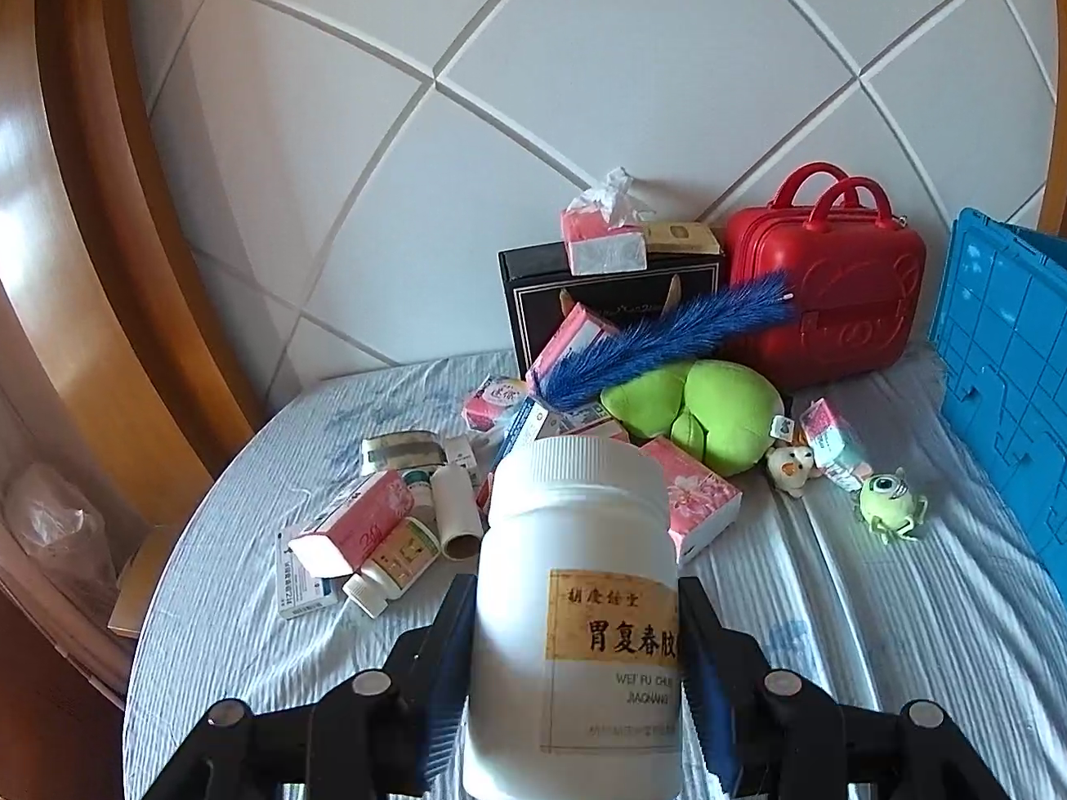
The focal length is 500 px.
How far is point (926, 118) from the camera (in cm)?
49.9
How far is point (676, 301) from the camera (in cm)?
59.8
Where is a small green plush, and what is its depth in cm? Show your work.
Location: (716, 410)
Edge pixels: (637, 378), (771, 437)
Size in pixels = sqrt((771 - 637)^2 + (437 - 378)^2) = 146 px
Physical size ≈ 15.9 cm
Depth = focal length * physical size / size in pixels = 500 * 15.9 / 146 = 54.5 cm
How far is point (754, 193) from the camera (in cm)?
62.2
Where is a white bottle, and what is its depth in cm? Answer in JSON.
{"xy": [574, 690], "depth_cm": 8.3}
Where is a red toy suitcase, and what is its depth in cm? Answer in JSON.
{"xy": [851, 262], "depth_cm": 50.6}
